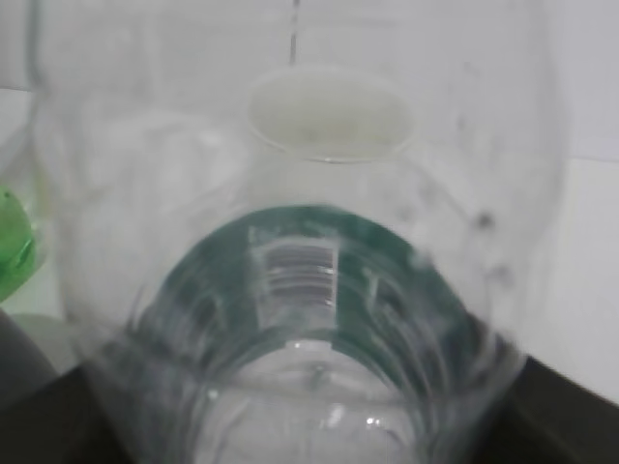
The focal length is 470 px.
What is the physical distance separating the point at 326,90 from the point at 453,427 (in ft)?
0.896

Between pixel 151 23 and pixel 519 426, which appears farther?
pixel 151 23

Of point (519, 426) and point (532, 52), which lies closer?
point (519, 426)

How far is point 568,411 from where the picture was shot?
0.211 ft

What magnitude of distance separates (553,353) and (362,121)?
187 mm

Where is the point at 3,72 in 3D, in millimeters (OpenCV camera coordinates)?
(-227, -104, 352)

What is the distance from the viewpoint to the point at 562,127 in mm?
333

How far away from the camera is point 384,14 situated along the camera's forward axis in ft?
0.980

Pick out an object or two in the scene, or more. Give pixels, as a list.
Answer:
- cestbon [310,290]

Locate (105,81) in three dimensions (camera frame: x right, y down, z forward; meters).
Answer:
(-0.143, -0.092, 0.332)

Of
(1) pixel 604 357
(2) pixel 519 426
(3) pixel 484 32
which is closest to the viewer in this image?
(2) pixel 519 426

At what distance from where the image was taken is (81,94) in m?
0.328

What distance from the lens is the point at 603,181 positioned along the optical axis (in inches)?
12.90

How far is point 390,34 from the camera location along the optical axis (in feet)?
1.009

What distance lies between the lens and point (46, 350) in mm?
209

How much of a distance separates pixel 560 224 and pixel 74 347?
0.272 m

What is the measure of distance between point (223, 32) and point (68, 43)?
0.108 meters

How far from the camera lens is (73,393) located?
73mm
